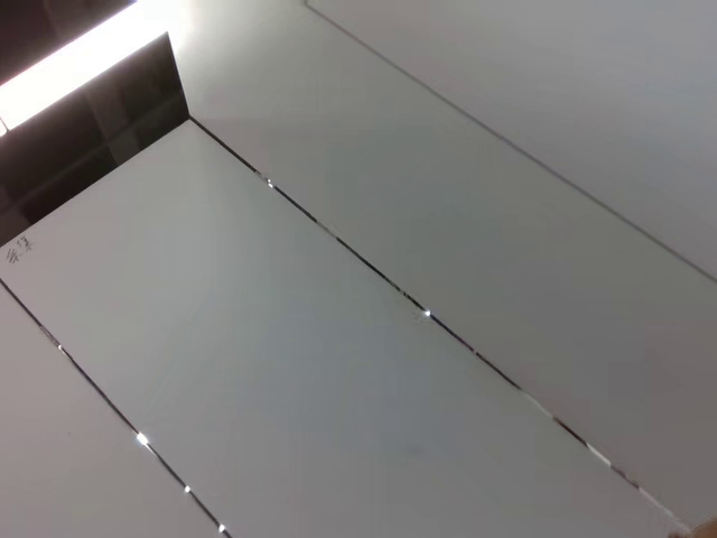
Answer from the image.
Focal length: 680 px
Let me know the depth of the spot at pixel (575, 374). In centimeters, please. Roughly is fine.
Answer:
86 cm
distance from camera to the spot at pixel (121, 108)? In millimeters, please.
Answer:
2011 mm
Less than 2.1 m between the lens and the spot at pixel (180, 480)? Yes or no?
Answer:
Yes
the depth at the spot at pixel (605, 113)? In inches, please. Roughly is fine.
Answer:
23 in
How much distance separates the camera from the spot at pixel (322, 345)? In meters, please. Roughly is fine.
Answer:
0.94 m
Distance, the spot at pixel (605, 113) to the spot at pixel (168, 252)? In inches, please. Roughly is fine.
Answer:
26 in
